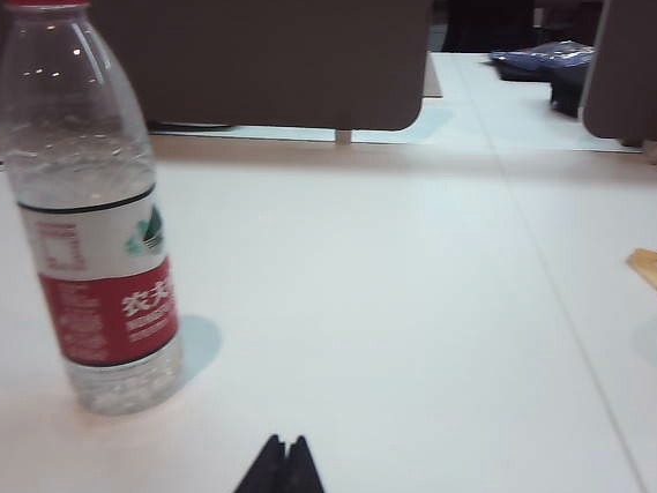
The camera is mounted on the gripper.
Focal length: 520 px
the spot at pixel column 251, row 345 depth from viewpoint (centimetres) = 35.4
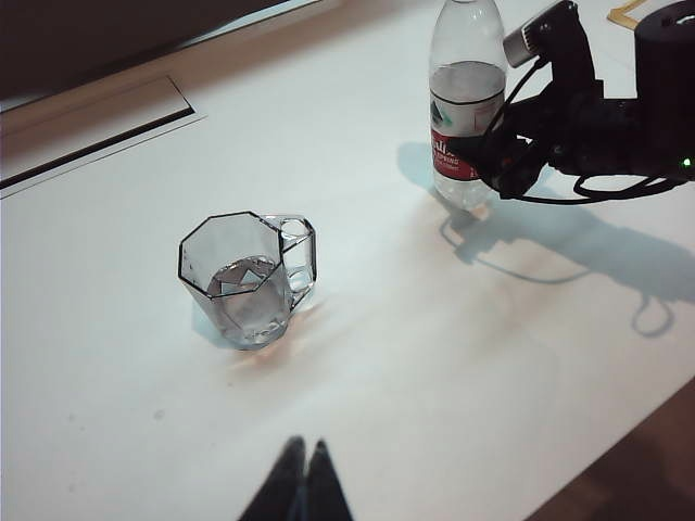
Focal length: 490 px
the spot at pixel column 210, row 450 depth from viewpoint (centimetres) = 39.3
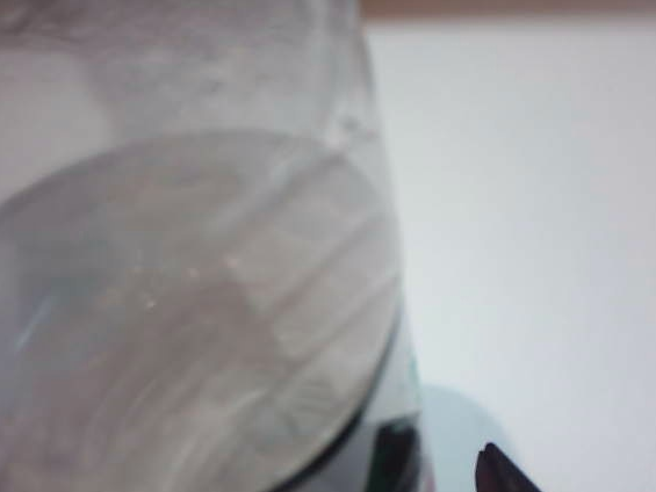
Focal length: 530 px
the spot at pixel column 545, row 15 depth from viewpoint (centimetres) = 37.4
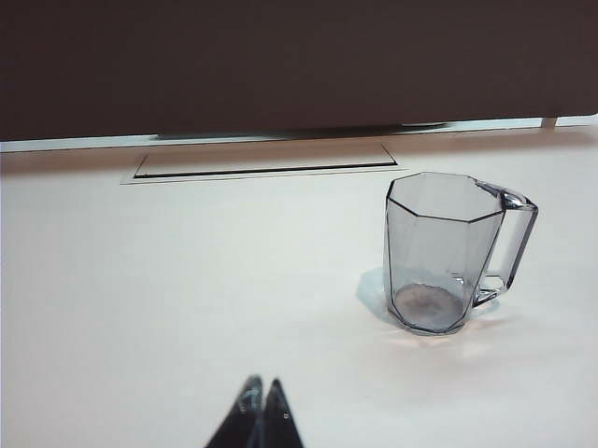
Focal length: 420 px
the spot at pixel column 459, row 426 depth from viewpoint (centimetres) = 25.8
